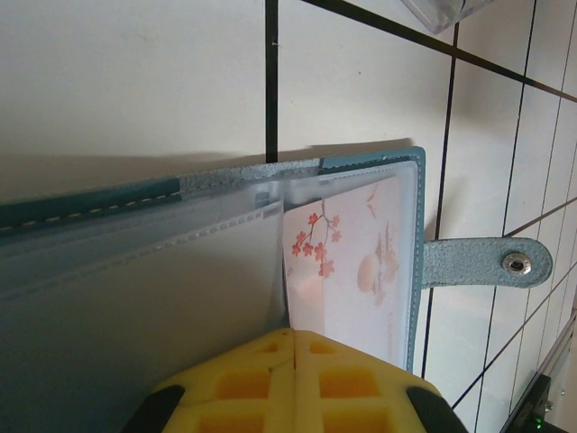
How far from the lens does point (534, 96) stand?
0.233 meters

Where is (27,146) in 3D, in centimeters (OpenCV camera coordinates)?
(-4.1, -1.1, 5.6)

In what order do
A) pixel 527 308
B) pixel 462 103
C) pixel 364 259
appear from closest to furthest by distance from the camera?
pixel 364 259 < pixel 462 103 < pixel 527 308

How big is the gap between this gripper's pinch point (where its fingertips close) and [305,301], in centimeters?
1.3

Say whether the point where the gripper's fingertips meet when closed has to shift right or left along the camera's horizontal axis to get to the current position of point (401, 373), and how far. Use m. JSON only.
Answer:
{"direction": "right", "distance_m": 0.021}

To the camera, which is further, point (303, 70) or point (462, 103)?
point (462, 103)

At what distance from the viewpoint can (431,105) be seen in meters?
0.142

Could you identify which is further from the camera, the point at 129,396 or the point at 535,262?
the point at 535,262

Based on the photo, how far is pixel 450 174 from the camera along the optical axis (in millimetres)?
164

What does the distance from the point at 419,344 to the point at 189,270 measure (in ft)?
0.452

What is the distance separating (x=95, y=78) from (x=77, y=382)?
5.3 centimetres

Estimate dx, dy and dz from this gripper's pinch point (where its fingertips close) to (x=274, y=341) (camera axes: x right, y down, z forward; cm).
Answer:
(-0.4, -0.6, -1.1)

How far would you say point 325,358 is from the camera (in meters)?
0.074

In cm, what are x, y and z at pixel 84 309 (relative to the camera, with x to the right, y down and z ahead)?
(-3.5, 1.6, 6.1)

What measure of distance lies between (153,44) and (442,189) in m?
0.136

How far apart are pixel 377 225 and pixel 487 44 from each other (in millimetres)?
121

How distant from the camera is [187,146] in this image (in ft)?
0.245

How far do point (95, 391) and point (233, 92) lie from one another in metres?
0.066

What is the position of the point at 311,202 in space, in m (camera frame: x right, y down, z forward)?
(0.007, -0.004, 0.095)

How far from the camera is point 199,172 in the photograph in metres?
0.076

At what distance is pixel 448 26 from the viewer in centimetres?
13.0

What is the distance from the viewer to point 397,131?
0.128 m

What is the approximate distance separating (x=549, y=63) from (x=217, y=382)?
0.296 metres

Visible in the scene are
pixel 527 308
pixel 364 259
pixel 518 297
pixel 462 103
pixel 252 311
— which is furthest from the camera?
pixel 527 308

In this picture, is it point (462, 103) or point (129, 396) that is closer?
point (129, 396)

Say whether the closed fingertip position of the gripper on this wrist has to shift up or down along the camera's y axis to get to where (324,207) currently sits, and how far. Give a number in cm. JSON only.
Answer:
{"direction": "up", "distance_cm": 3.7}

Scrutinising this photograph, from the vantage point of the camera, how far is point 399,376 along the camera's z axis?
0.067m
